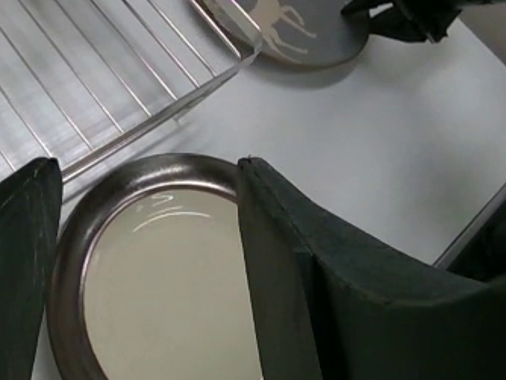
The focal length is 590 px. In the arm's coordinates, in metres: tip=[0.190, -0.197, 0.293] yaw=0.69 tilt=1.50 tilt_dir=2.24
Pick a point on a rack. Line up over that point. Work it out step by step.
Rack: at (149, 123)
Going straight down, the gripper lands at: (21, 374)
Offset right in the image ≈ 0.061 m
Offset up in the image ≈ 0.156 m
Image right, in the arm's axes = (cos(yaw), sin(yaw)) = (cos(0.69), sin(0.69)) = (0.771, 0.637)
Image up, in the arm's axes = (-sin(yaw), cos(yaw)) = (-0.637, 0.771)
Move = offset right × image right + offset up × image up = 0.061 × (0.771, 0.637) + 0.156 × (-0.637, 0.771) = (-0.052, 0.159) m
Target = tip + move = (0.190, -0.197) + (-0.052, 0.159) = (0.138, -0.038) m
Length of the move = √((-0.052)² + 0.159²) = 0.167 m
Lined up before moving (within 0.02 m)? 0.167 ≥ 0.02, so no
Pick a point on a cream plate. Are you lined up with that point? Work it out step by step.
Cream plate: at (165, 306)
Going straight down, the gripper lands at: (21, 374)
Offset right in the image ≈ 0.095 m
Offset up in the image ≈ 0.049 m
Image right, in the arm's axes = (cos(yaw), sin(yaw)) = (cos(0.69), sin(0.69)) = (0.771, 0.637)
Image up, in the arm's axes = (-sin(yaw), cos(yaw)) = (-0.637, 0.771)
Move = offset right × image right + offset up × image up = 0.095 × (0.771, 0.637) + 0.049 × (-0.637, 0.771) = (0.042, 0.098) m
Target = tip + move = (0.190, -0.197) + (0.042, 0.098) = (0.232, -0.099) m
Length of the move = √(0.042² + 0.098²) = 0.107 m
Lined up (within 0.02 m)? 0.107 ≥ 0.02, so no
